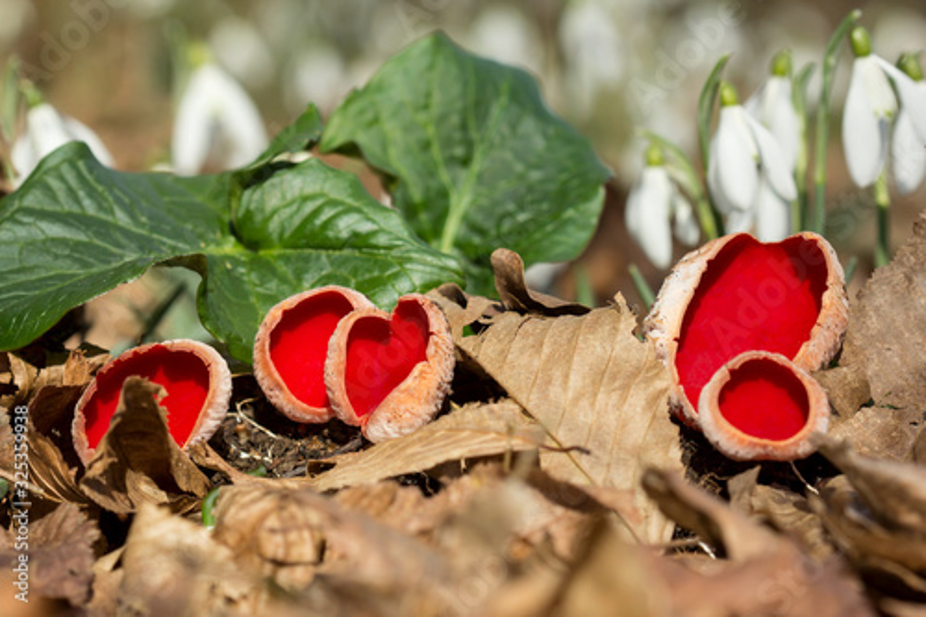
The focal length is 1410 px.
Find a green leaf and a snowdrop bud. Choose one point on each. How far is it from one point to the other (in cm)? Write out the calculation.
Green leaf: pixel (473, 156), depth ≈ 29.5 cm
Snowdrop bud: pixel (867, 112), depth ≈ 29.4 cm
Gap in the image plane ≈ 8.3 cm
Depth gap = 29.5 - 29.4 = 0.1 cm
Straight-line distance = √(gap in the image plane² + depth gap²) = √(8.3² + 0.1²) = 8.3 cm
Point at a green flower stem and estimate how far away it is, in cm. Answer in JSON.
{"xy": [825, 123], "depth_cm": 32.0}
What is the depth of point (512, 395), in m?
0.210
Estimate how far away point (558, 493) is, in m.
0.189
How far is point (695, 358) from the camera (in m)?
0.220
